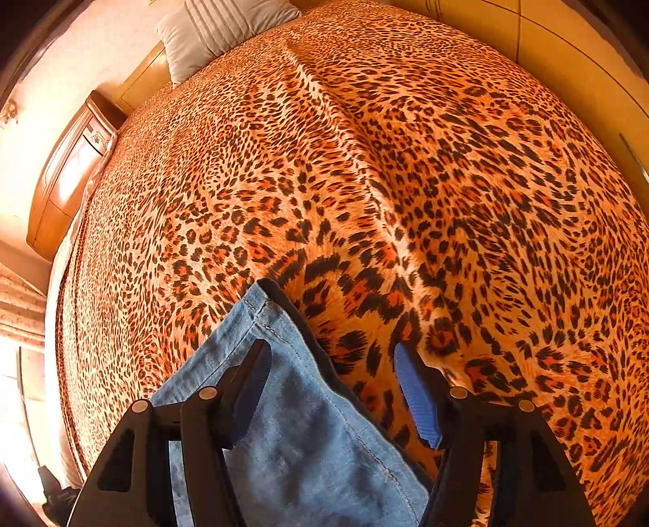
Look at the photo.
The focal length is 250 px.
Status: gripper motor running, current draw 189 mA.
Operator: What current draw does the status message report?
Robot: The reported current draw is 189 mA.
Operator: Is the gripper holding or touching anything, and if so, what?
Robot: Possibly touching the blue denim
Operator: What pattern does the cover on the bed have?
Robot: Leopard print
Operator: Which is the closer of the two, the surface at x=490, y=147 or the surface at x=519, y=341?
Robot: the surface at x=519, y=341
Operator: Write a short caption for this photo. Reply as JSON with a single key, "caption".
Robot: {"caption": "A gripper's-eye view of a bedroom scene, looking down over a bed"}
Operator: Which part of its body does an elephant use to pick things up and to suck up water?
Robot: An elephant uses its trunk for both.
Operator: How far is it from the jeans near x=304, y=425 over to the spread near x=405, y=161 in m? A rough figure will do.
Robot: 0.20 meters
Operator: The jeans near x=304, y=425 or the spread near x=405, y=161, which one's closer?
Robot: the jeans
